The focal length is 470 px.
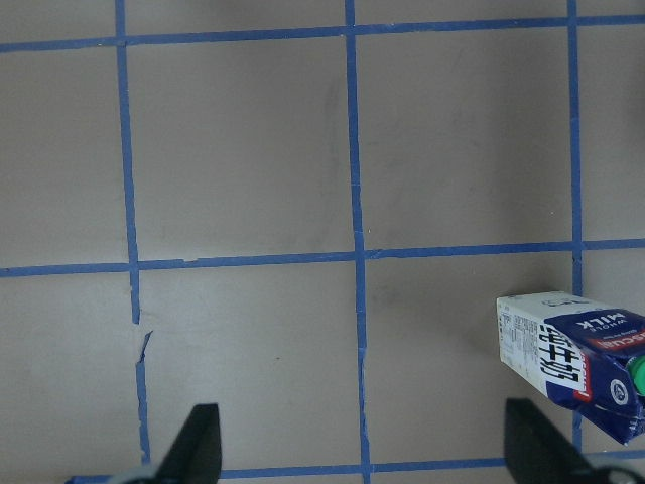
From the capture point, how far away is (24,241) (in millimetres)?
504

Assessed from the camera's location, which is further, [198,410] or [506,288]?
[506,288]

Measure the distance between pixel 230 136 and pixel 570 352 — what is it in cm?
38.0

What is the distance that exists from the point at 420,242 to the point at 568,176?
0.173 meters

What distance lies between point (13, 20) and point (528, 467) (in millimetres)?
603

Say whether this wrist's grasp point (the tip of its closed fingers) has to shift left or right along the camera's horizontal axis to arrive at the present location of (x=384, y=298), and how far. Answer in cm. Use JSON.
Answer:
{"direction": "right", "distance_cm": 5.3}

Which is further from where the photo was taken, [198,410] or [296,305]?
[296,305]

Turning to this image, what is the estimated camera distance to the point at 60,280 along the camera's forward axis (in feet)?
1.664

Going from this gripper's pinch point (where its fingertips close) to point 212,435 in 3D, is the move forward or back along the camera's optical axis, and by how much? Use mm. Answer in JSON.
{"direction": "back", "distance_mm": 24}

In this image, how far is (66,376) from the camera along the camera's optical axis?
1.688 ft

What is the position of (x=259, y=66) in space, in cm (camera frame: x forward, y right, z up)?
(49.3, -6.8, 18.5)

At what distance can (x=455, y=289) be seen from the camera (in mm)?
510

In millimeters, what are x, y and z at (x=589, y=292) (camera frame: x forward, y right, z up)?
(512, 289, -56)

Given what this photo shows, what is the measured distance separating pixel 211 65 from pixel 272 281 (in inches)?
9.37

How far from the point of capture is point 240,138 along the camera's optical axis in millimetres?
498

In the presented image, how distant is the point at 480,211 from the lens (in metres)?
0.505

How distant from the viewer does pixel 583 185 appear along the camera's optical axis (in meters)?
0.503

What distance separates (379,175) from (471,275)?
147 mm

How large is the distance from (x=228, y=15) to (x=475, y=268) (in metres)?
0.375

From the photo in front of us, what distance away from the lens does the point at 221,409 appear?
518 millimetres

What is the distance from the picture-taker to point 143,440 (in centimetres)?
52.0

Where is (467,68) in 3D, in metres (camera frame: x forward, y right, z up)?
(0.494, 0.150, 0.183)

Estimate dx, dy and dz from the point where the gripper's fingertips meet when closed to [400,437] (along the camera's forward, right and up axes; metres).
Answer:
(0.361, 0.073, -0.159)

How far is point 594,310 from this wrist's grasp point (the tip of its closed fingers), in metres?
0.327
